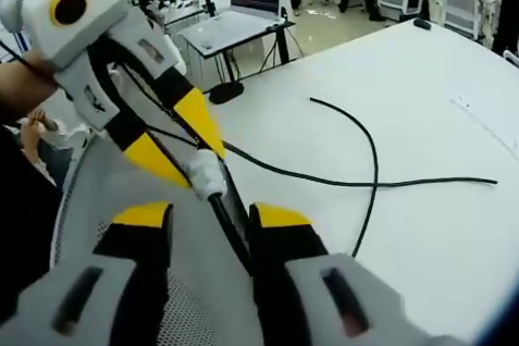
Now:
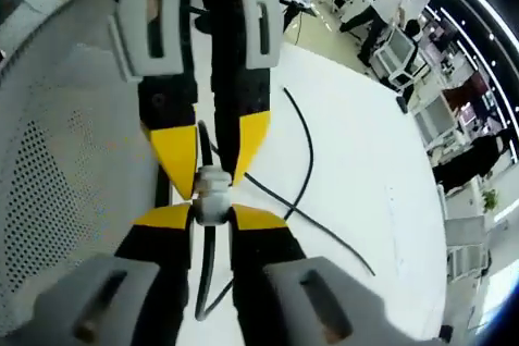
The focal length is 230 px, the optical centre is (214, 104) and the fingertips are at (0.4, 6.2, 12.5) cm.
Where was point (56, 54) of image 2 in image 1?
[99, 177]
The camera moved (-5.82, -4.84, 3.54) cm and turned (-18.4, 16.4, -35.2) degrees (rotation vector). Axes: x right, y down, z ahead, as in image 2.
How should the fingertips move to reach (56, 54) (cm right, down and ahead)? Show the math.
Match in image 1: (99, 177)
Lens distortion: too large to triangulate
Estimated depth ~ 13.1 cm
Right of the camera ~ -11.2 cm
Down from the camera ~ -3.5 cm
From the fingertips = (right, down, depth) - fingertips = (-11.2, -3.5, 13.1) - (0.4, 6.2, 12.5) = (-11.6, -9.7, 0.6) cm
If I closed now, would that point be between the fingertips? no
